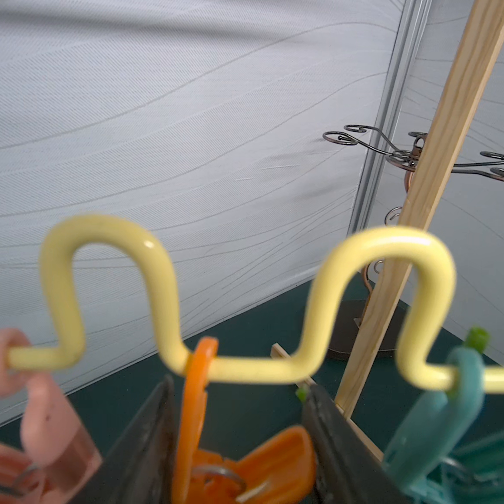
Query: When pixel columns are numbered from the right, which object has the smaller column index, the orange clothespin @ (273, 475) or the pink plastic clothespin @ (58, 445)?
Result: the orange clothespin
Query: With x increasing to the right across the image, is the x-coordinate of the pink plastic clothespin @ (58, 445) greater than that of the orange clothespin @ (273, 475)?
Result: no
